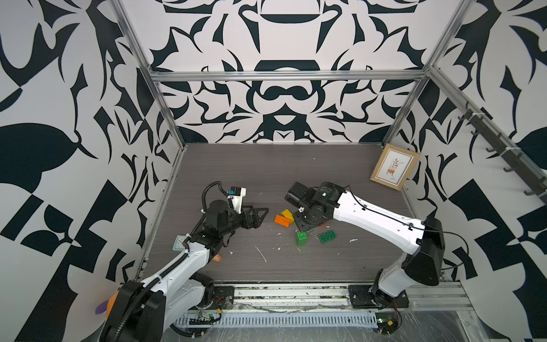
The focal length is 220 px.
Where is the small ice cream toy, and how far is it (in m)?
(217, 258), 0.823 m
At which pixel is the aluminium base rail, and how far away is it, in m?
(248, 297), 0.765 m
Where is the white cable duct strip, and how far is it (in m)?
(350, 319), 0.720 m
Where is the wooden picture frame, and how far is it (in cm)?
(395, 164), 101.1 cm
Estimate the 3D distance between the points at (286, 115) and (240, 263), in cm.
73.4
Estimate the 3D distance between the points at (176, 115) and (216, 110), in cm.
21.7
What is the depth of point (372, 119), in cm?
114.8
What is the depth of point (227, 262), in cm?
83.4
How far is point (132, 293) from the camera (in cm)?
41.8
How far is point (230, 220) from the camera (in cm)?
71.1
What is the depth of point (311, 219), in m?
0.622
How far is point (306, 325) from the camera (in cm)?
71.0
